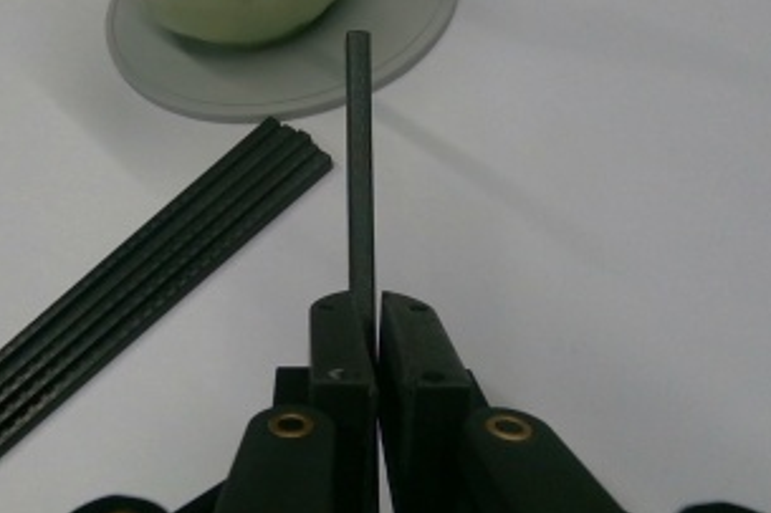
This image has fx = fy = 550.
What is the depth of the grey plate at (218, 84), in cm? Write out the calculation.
Actual size ≈ 13.1 cm
Edges: (115, 56), (420, 56)
Size in pixels = 420 - 115 = 305 px
Depth = focal length × actual size / size in pixels = 550 × 13.1 / 305 = 23.6 cm
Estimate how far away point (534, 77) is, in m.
0.208
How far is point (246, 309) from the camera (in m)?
0.179
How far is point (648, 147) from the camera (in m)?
0.186
